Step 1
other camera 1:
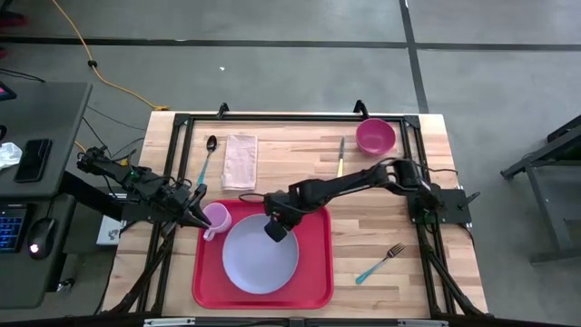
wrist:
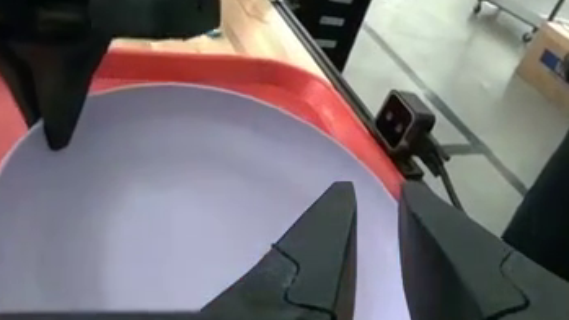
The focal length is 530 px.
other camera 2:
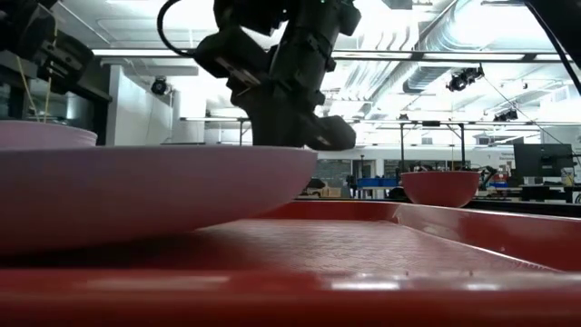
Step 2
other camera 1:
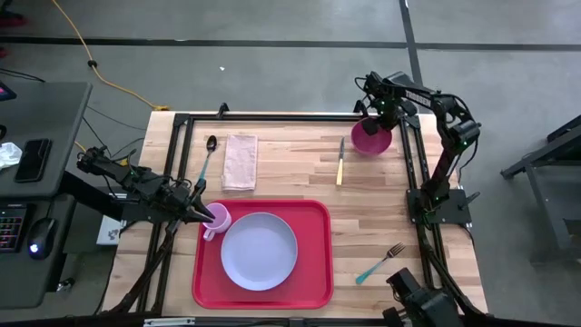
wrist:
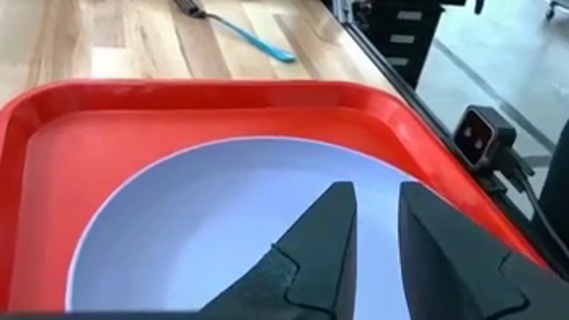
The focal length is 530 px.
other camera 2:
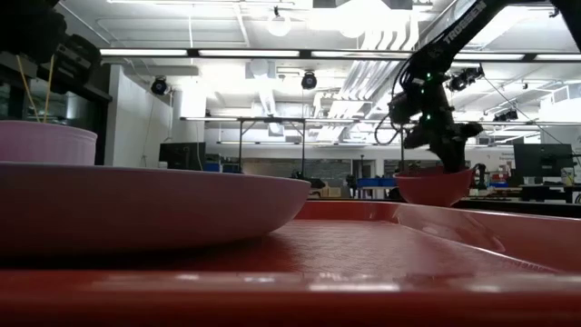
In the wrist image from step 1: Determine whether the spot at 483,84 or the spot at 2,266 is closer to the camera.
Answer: The spot at 2,266
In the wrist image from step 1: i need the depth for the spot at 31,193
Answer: 293 millimeters
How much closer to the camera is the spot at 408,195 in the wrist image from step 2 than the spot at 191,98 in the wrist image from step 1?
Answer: 261 millimeters
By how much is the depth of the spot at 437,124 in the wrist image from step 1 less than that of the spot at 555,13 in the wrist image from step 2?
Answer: 1365 millimeters
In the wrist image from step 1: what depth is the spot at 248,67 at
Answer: 516 millimeters
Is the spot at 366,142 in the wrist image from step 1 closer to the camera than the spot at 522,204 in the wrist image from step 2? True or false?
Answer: True
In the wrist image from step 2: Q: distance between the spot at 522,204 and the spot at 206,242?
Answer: 454 millimeters
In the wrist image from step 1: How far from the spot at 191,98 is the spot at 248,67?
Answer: 166 millimeters
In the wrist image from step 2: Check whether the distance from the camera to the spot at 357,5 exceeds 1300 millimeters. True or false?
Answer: False
